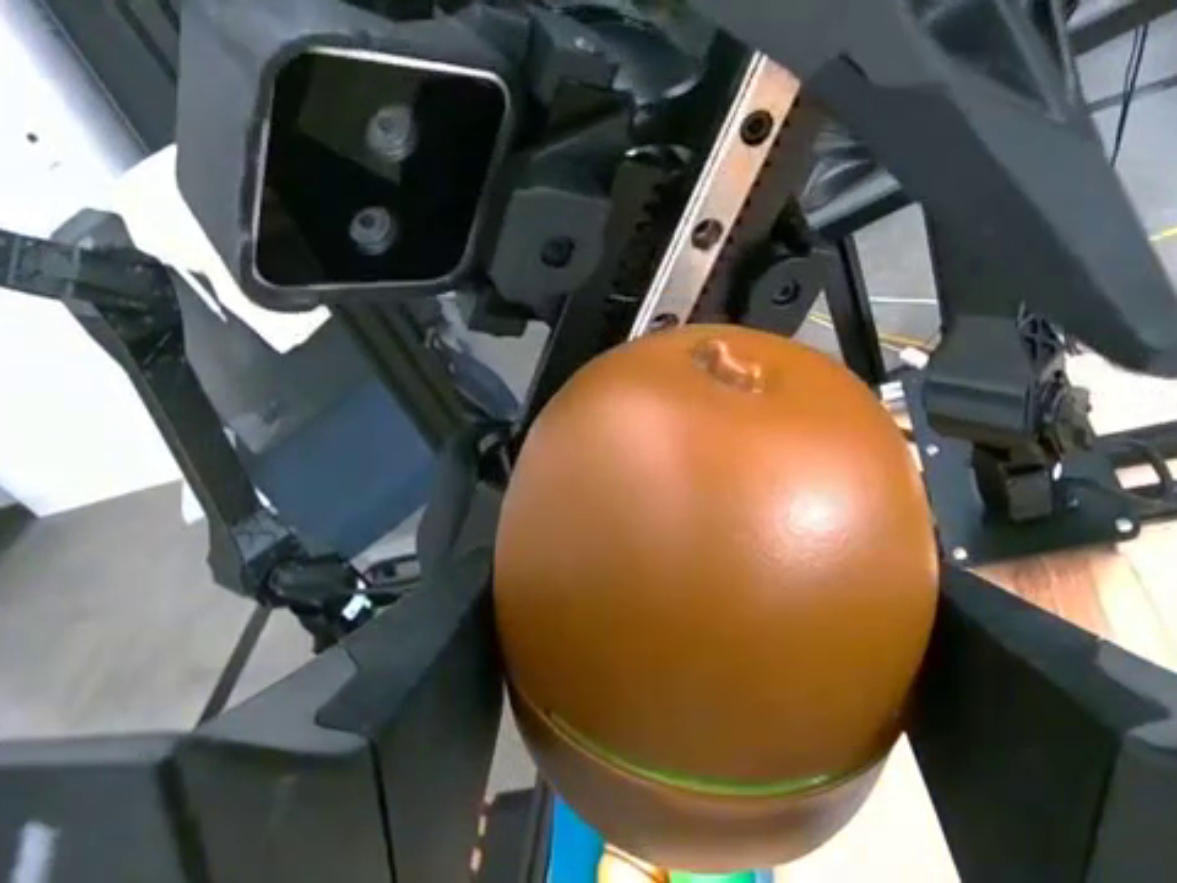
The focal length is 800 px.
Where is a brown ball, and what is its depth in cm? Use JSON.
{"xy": [719, 567], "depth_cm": 7.2}
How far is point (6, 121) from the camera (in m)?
2.370
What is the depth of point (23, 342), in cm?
277.3
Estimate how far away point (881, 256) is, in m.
2.165
